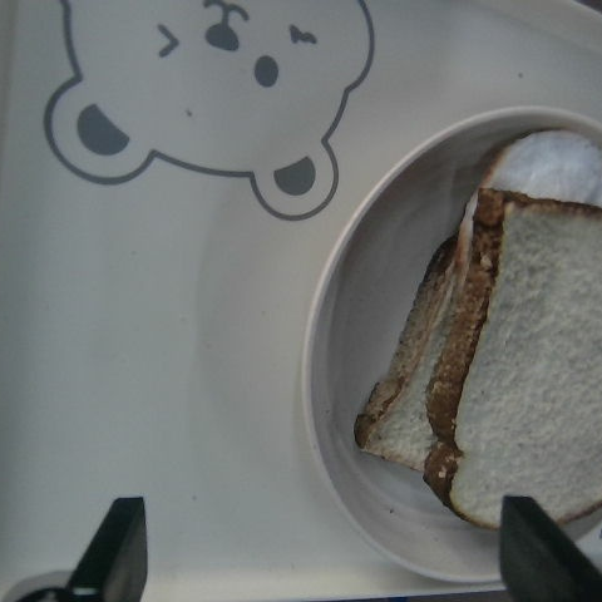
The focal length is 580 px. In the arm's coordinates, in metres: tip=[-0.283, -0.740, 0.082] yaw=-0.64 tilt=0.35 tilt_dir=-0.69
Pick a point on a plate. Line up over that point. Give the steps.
Plate: at (379, 257)
Spot straight below the gripper: (242, 427)
Error right in the picture ≈ 0.055 m
Error up in the picture ≈ 0.065 m
Picture right, in the arm's axes = (cos(yaw), sin(yaw)) = (cos(-0.64), sin(-0.64)) = (0.802, -0.597)
Picture up, in the arm's axes = (-sin(yaw), cos(yaw)) = (0.597, 0.802)
Move = error right * picture right + error up * picture up = 0.055 * (0.802, -0.597) + 0.065 * (0.597, 0.802) = (0.083, 0.019) m
New position = tip + move = (-0.283, -0.740) + (0.083, 0.019) = (-0.200, -0.721) m
Length of the move = sqrt(0.083^2 + 0.019^2) = 0.085 m
Lined up before the move (within 0.02 m)? 0.085 >= 0.02, so no
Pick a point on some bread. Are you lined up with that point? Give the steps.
Bread: at (552, 370)
Spot straight below the gripper: (242, 427)
Error right in the picture ≈ 0.111 m
Error up in the picture ≈ 0.022 m
Picture right, in the arm's axes = (cos(yaw), sin(yaw)) = (cos(-0.64), sin(-0.64)) = (0.802, -0.597)
Picture up, in the arm's axes = (-sin(yaw), cos(yaw)) = (0.597, 0.802)
Move = error right * picture right + error up * picture up = 0.111 * (0.802, -0.597) + 0.022 * (0.597, 0.802) = (0.102, -0.049) m
New position = tip + move = (-0.283, -0.740) + (0.102, -0.049) = (-0.181, -0.789) m
Length of the move = sqrt(0.102^2 + (-0.049)^2) = 0.113 m
Lined up (within 0.02 m)? 0.113 >= 0.02, so no
